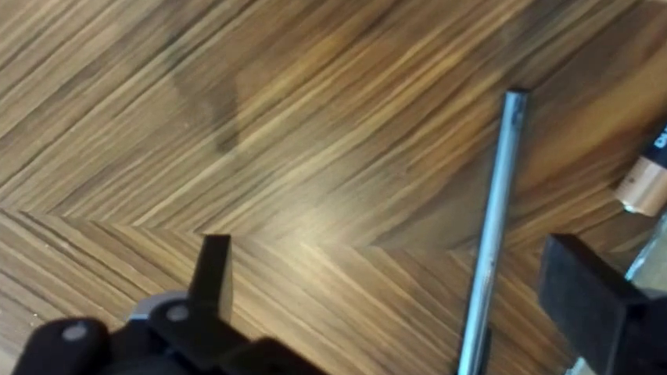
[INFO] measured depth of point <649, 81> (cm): 19
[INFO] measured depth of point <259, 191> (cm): 20
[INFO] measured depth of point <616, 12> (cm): 18
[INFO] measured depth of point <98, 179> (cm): 19
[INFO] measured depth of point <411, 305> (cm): 22
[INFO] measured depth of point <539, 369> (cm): 23
